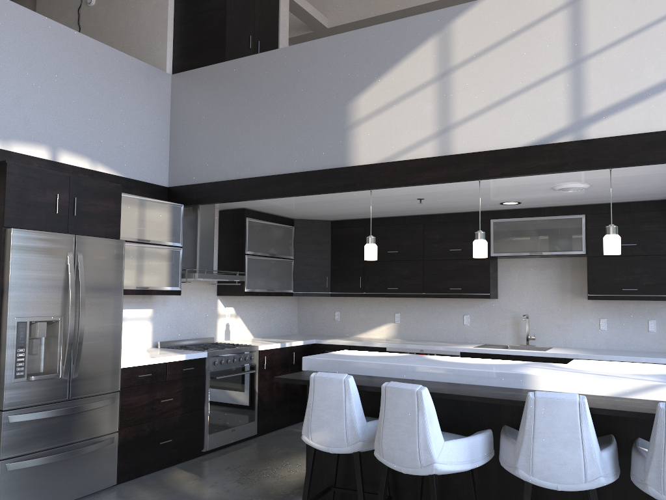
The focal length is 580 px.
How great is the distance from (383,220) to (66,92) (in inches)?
136

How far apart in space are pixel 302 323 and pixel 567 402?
4995 millimetres

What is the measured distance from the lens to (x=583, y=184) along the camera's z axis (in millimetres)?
4561

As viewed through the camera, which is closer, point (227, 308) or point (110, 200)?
point (110, 200)

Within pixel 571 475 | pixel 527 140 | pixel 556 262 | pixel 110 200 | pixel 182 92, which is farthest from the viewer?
pixel 556 262

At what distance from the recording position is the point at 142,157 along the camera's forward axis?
5.24m

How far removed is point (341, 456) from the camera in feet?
12.4

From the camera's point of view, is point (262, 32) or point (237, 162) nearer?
point (237, 162)

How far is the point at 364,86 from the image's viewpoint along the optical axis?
14.8 ft

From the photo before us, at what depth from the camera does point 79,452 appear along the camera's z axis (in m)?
3.77

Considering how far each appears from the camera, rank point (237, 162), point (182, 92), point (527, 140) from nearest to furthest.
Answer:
point (527, 140), point (237, 162), point (182, 92)

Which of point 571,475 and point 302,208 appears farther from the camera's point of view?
point 302,208

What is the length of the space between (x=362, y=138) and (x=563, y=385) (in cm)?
235

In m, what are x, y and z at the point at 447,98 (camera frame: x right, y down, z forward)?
(0.83, -1.16, 4.18)

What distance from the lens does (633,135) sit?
355cm

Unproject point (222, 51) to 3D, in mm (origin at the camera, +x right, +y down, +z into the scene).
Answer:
(-1020, -1915, 5338)

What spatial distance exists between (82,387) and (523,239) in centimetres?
421

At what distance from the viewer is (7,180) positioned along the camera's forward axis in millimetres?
3523

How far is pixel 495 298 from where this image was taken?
6.13m

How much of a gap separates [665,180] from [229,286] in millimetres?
4059

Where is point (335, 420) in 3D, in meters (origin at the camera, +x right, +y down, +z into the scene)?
(0.02, 0.90, 3.20)

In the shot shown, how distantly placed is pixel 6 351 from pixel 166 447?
1.58 meters

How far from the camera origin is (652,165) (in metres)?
3.53
